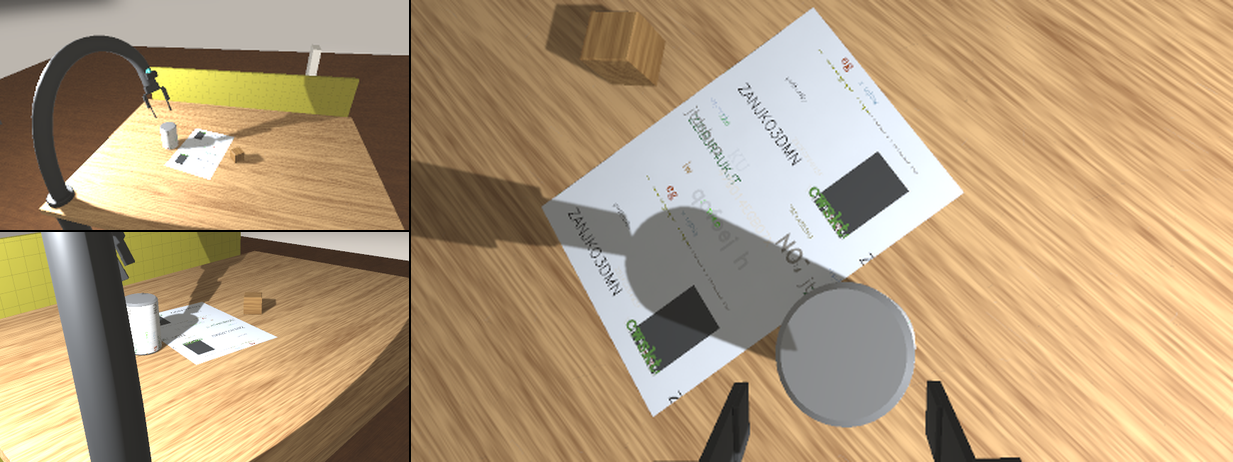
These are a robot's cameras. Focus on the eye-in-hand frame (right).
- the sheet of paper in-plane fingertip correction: Left by 76 mm, then up by 54 mm
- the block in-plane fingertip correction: Left by 172 mm, then up by 181 mm
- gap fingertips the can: 58 mm
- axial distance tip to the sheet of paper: 212 mm
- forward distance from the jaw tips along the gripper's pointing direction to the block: 228 mm
